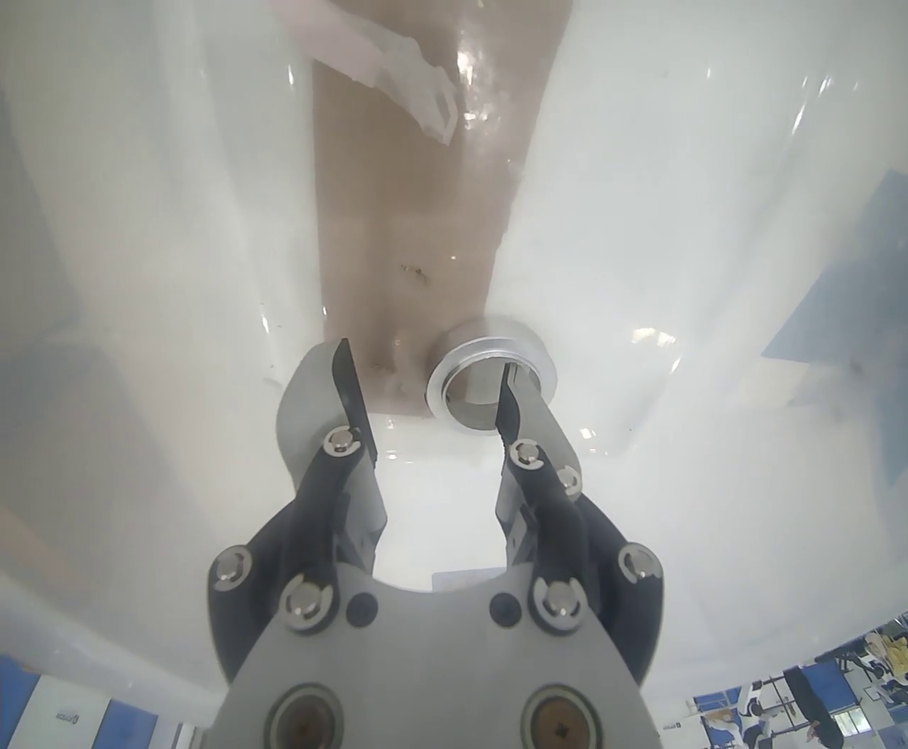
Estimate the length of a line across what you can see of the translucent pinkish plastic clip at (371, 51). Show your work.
True span ≈ 1.4 cm
Edge pixels: (353, 79), (386, 29)
Span in pixels = √((386 − 353)² + (79 − 29)²) = 60 px
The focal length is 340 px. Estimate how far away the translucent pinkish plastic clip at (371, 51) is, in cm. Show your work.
Distance from the camera = focal length × true span ÷ span in pixels = 340 × 1.4 ÷ 60 = 7.9 cm
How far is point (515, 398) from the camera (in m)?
0.12
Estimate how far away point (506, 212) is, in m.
0.10
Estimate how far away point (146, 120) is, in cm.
8.5
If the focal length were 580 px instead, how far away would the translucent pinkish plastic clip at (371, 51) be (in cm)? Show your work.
Distance from the camera = focal length × true span ÷ span in pixels = 580 × 1.4 ÷ 60 = 13.5 cm
